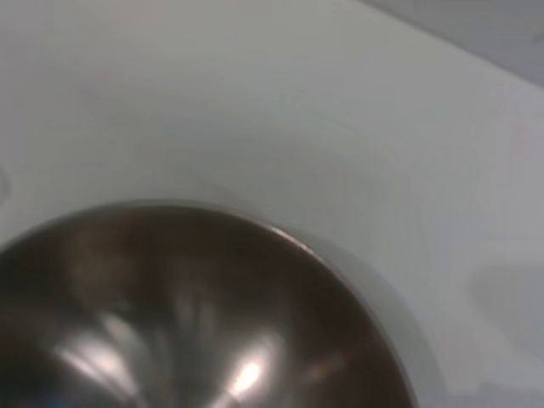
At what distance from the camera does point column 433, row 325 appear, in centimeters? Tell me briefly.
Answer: The depth of point column 433, row 325 is 29.3 centimeters.
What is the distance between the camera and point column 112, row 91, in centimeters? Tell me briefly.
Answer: From where the picture was taken, point column 112, row 91 is about 34.2 centimeters away.
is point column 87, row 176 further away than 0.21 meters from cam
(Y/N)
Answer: Y.
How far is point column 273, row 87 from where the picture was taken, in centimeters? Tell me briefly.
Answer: The camera sees point column 273, row 87 at a depth of 34.4 centimeters.
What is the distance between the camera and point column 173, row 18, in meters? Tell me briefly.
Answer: The camera is separated from point column 173, row 18 by 0.362 meters.
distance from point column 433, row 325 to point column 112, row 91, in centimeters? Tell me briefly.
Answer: The Euclidean distance from point column 433, row 325 to point column 112, row 91 measures 24.8 centimeters.
